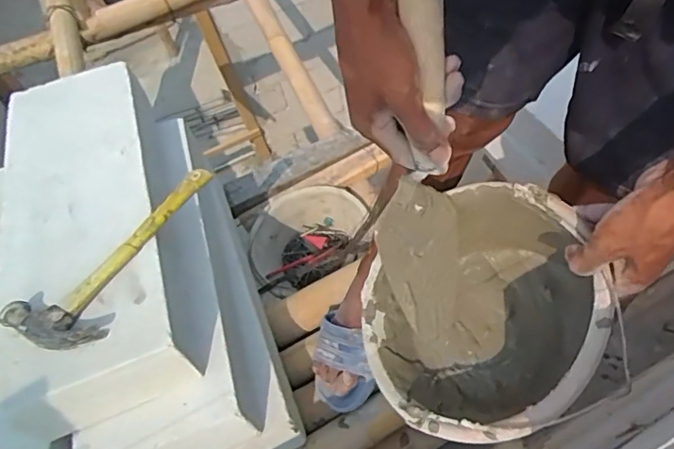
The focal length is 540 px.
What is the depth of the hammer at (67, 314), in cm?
67.3
